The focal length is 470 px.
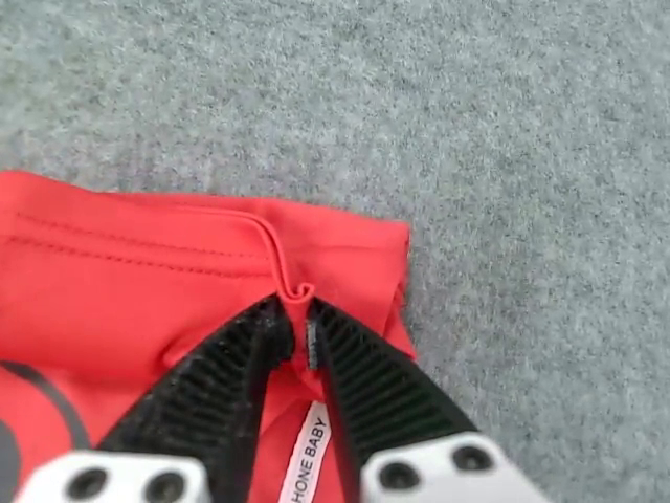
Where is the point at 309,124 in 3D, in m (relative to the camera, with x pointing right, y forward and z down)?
(-0.007, 0.185, -0.047)

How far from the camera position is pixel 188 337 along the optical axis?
0.459ft

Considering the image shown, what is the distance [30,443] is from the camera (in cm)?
13.2

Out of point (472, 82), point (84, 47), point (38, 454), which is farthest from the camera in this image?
point (472, 82)

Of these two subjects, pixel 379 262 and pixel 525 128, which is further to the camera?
pixel 525 128

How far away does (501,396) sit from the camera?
0.177m

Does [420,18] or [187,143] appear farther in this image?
[420,18]

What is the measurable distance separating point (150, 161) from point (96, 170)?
0.018 m

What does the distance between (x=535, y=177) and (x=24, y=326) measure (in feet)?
0.635

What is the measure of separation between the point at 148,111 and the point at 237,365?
0.110 meters

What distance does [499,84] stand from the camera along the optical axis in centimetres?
21.0

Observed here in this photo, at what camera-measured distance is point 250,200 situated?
6.33 inches

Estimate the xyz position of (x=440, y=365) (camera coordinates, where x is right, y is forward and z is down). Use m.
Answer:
(0.041, 0.174, 0.044)

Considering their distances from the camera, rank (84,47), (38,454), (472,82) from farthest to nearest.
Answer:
(472,82)
(84,47)
(38,454)

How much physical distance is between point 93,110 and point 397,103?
0.115 m

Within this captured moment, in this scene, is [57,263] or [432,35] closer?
[57,263]

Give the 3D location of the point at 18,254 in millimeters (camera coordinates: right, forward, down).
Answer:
(-86, 133, 3)

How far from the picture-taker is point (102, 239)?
0.139 metres

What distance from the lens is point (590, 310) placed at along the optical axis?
195mm

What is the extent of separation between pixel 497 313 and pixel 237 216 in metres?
0.107

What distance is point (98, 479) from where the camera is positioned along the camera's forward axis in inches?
2.92

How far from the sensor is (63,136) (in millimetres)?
163

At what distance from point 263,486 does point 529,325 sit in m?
0.115
